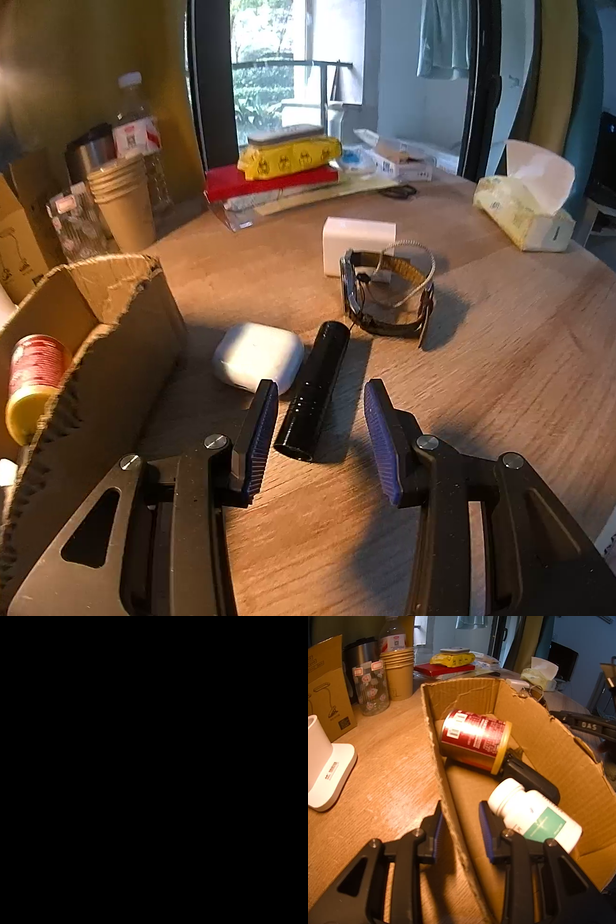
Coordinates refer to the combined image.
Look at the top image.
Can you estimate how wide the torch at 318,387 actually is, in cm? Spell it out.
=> two centimetres
